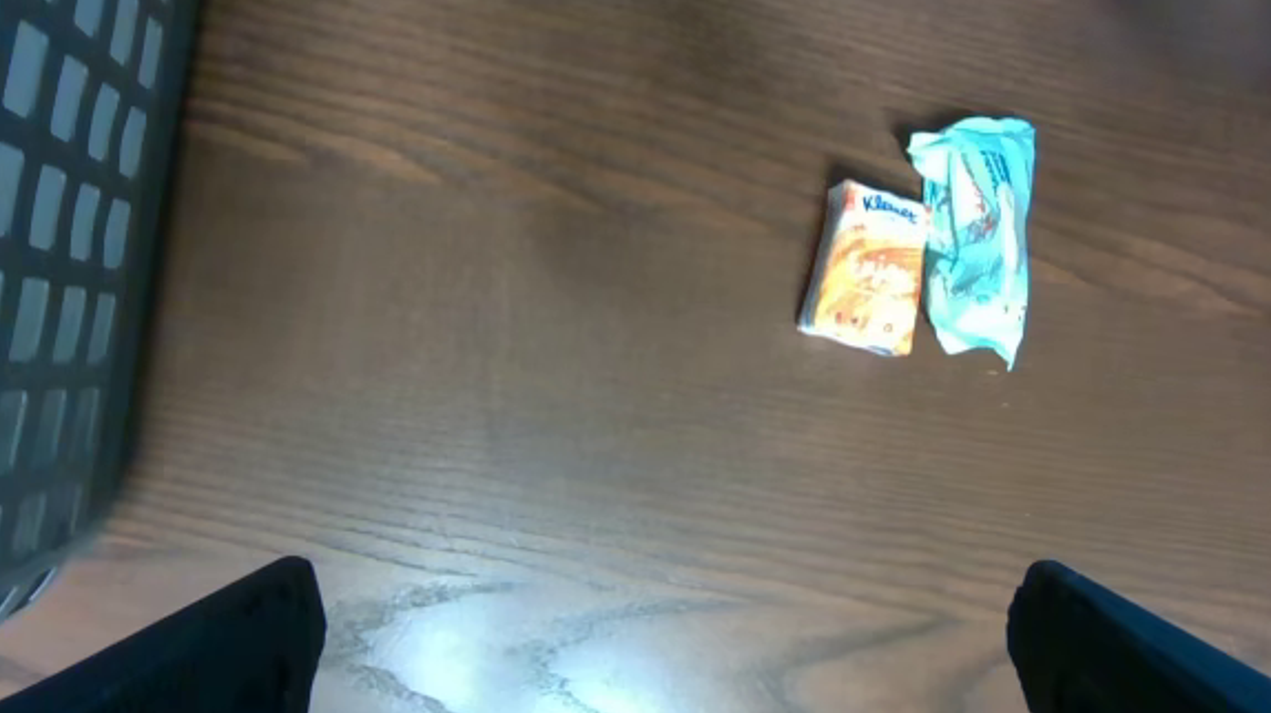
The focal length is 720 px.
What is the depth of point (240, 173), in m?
0.33
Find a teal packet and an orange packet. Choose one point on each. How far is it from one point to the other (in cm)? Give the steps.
Teal packet: at (973, 158), depth ≈ 33.8 cm
Orange packet: at (864, 291), depth ≈ 33.3 cm
Gap across the image ≈ 8.2 cm
Depth gap = 33.8 - 33.3 = 0.5 cm
Straight-line distance = sqrt(gap across the image^2 + depth gap^2) = sqrt(8.2^2 + 0.5^2) = 8.2 cm
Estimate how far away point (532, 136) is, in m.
0.35
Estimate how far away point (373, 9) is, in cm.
34.1
